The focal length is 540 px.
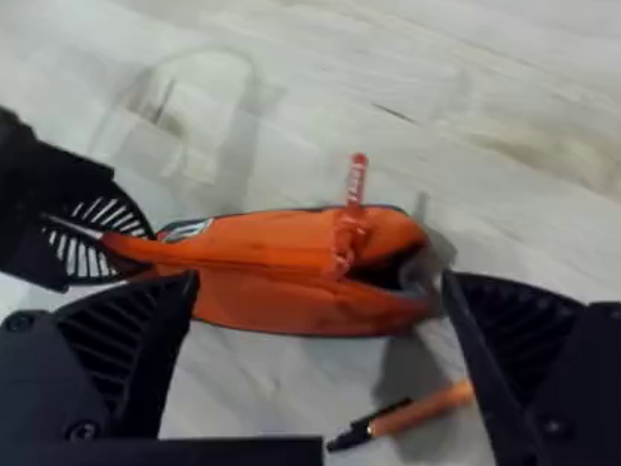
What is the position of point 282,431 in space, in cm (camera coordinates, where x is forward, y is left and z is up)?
(38.1, 2.0, -13.9)

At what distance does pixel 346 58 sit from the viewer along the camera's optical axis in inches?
16.58

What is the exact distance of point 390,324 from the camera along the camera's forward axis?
1.097ft

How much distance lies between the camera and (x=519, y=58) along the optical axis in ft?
1.18

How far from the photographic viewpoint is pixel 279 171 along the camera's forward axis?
0.43m

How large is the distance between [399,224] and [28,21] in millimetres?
537

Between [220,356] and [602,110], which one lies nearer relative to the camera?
[602,110]

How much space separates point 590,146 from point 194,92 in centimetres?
32.3

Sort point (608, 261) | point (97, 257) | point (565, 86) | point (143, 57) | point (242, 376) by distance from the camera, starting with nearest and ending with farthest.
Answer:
point (608, 261), point (565, 86), point (97, 257), point (242, 376), point (143, 57)

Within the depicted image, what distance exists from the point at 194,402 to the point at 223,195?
0.542 ft

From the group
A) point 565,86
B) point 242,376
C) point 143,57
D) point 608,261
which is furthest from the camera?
point 143,57

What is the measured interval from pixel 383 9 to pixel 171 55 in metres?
0.21

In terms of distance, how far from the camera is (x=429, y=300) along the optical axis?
1.054 ft

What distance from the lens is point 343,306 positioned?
1.000 feet

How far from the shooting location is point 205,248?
1.077 ft

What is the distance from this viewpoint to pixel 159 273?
35.1 centimetres

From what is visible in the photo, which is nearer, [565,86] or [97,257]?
[565,86]

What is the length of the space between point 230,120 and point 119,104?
0.449 ft

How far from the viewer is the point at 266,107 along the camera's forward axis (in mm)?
446

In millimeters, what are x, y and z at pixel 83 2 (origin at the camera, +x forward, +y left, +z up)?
(583, 243, 248)

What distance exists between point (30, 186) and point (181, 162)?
0.489ft

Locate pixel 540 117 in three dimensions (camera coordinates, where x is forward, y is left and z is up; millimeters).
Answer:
(346, -147, 74)

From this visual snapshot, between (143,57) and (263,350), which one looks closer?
(263,350)
